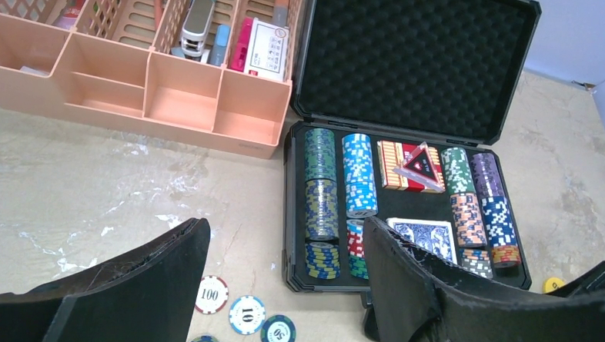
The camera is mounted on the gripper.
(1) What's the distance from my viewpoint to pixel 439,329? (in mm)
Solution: 68
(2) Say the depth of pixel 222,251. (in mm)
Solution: 390
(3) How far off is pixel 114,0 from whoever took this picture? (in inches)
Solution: 17
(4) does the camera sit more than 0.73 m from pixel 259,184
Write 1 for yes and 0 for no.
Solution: 0
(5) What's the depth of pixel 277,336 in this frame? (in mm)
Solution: 371
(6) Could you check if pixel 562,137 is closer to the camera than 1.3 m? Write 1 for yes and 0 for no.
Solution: 1
